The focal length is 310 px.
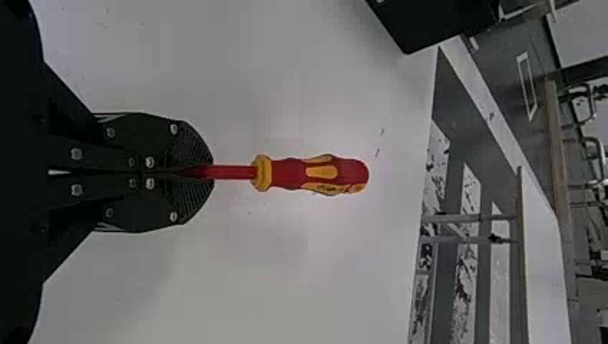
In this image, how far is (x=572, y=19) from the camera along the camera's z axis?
22.954 feet

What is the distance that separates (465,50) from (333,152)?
3534mm

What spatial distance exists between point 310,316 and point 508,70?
5.478m

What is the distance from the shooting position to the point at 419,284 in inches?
76.25

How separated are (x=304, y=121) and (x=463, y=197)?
8.717 ft

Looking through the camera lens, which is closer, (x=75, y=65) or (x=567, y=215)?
(x=75, y=65)

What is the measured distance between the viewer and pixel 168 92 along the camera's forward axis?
25.2cm

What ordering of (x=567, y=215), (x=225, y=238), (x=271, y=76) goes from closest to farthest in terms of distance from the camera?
(x=225, y=238), (x=271, y=76), (x=567, y=215)

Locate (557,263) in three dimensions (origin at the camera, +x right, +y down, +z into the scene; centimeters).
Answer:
(98.6, 36.8, 122.5)

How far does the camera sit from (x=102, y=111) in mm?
217

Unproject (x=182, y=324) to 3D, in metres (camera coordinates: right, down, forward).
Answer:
(-0.095, 0.117, 0.234)

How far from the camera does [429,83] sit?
613 mm

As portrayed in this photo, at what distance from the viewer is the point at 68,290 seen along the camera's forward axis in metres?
0.190

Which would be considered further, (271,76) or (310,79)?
(310,79)

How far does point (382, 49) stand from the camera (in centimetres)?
50.5

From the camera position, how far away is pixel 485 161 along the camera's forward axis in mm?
3210

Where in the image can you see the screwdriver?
(311, 174)

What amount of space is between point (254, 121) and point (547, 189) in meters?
6.647
